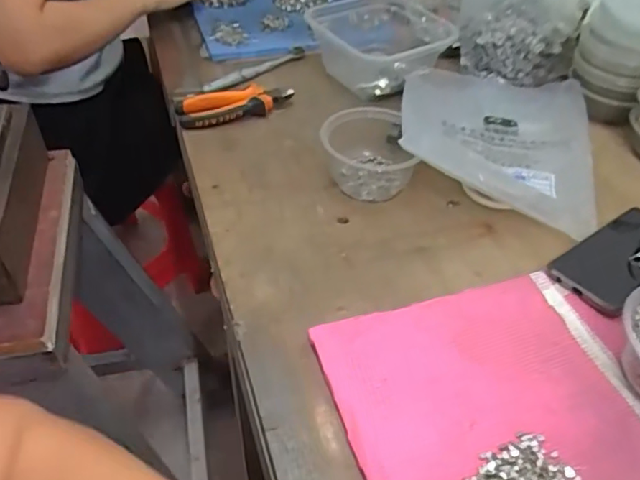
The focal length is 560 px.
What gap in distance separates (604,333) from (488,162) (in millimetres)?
209

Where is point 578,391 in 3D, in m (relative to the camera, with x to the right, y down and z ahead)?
(0.208, 0.122, 0.447)

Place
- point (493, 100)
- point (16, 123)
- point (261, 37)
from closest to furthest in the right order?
point (16, 123)
point (493, 100)
point (261, 37)

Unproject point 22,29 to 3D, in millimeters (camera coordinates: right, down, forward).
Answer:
(-391, -277, 747)

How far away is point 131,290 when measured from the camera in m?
0.881

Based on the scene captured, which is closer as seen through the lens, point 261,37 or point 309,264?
point 309,264

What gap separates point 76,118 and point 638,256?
2.736 ft

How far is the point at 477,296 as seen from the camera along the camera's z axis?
20.32 inches

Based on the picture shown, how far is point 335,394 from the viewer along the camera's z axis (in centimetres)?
44.1

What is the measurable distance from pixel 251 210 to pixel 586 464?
0.381 metres

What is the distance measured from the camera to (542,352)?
47.4 centimetres

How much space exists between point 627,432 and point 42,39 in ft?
2.649

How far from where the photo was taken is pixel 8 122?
61.2cm

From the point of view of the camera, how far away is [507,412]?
431 mm

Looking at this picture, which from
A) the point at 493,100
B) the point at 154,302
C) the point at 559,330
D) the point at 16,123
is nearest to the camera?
the point at 559,330

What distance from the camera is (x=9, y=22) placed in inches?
29.09

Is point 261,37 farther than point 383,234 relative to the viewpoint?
Yes

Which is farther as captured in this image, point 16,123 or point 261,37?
point 261,37

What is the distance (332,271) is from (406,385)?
14.3 cm

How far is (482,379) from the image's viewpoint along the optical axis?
1.486 ft

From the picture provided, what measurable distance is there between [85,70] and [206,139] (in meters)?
0.334

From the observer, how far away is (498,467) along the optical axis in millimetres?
395

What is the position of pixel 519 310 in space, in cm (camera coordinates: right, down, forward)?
(18.2, 6.5, 50.8)
